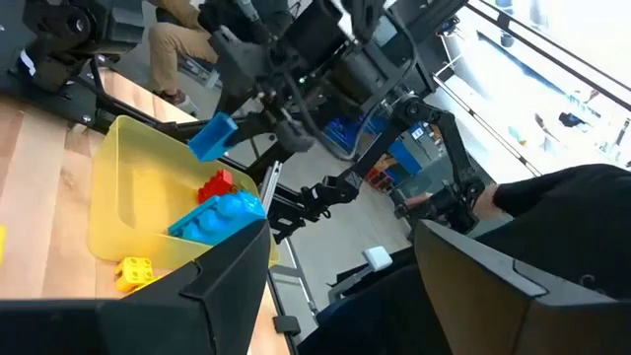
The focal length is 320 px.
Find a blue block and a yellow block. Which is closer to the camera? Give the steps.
Blue block: at (207, 144), depth ≈ 41.7 cm
Yellow block: at (134, 271), depth ≈ 33.7 cm
Depths: 33.7 < 41.7
Closer to the camera: yellow block
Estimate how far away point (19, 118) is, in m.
0.371
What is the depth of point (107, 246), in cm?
33.4
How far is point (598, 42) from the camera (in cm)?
257.2
